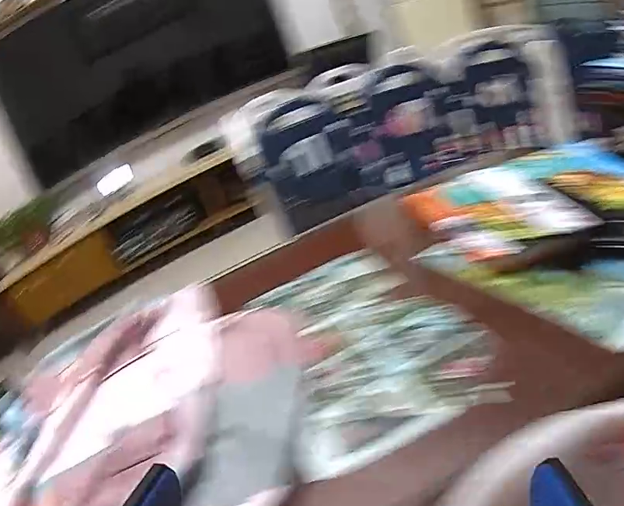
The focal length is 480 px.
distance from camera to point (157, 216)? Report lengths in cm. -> 239 centimeters
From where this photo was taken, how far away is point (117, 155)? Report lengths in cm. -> 258 centimeters
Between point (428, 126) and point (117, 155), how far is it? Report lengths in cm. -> 179 centimeters
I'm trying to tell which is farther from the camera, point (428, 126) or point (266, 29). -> point (266, 29)
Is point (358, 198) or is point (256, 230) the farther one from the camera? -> point (256, 230)
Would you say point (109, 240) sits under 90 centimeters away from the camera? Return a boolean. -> false
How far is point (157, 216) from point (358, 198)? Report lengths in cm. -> 119 centimeters
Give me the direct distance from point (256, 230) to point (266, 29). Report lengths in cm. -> 121 centimeters
